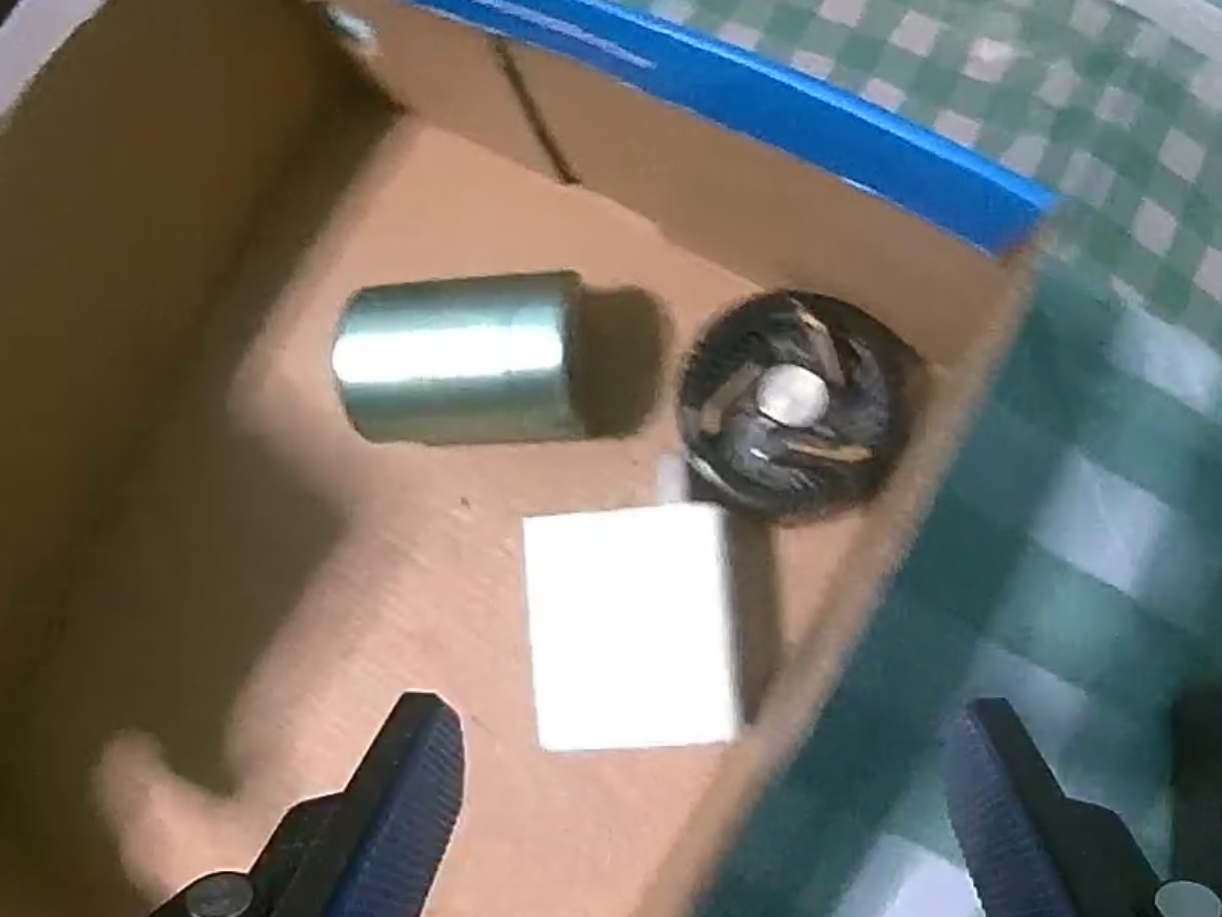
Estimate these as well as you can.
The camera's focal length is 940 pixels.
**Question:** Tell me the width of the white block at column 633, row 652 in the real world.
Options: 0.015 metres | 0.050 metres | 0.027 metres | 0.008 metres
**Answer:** 0.050 metres

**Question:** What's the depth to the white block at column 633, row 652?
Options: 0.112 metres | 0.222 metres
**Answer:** 0.222 metres

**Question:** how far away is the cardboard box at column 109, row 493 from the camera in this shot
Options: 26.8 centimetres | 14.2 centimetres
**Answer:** 26.8 centimetres

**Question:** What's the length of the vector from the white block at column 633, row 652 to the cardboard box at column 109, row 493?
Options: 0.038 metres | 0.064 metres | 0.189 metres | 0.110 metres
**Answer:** 0.189 metres

